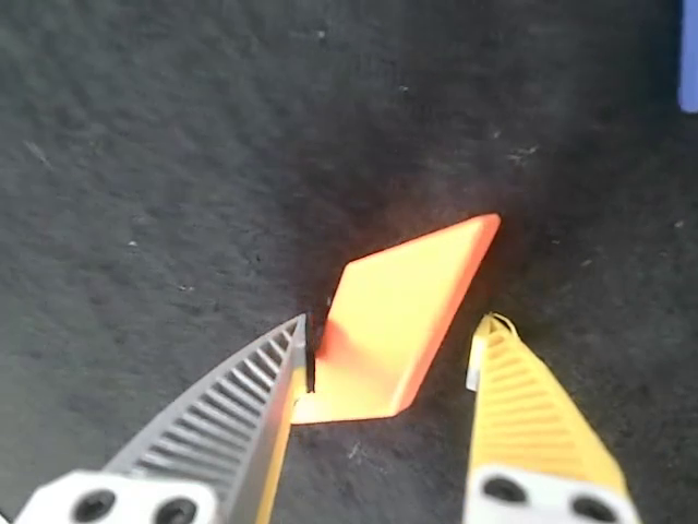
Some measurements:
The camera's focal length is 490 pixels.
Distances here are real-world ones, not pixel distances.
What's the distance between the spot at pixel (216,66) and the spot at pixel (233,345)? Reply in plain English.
The distance of the spot at pixel (216,66) from the spot at pixel (233,345) is about 72 mm.

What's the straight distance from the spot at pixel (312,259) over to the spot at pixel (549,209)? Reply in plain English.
In the real scene, the spot at pixel (312,259) and the spot at pixel (549,209) are separated by 54 mm, point to point.

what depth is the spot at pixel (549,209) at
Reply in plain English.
In camera coordinates, the spot at pixel (549,209) has a depth of 105 mm.

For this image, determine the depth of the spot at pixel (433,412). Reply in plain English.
The z-distance from the camera to the spot at pixel (433,412) is 133 mm.

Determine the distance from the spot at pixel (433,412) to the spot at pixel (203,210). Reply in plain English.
The distance from the spot at pixel (433,412) to the spot at pixel (203,210) is 80 mm.

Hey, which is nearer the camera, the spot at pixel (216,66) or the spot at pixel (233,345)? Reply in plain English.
Of the two, the spot at pixel (216,66) and the spot at pixel (233,345), the one nearest the camera is the spot at pixel (216,66).

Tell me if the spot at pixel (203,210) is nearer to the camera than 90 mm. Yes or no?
no

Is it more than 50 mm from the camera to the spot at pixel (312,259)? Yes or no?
yes

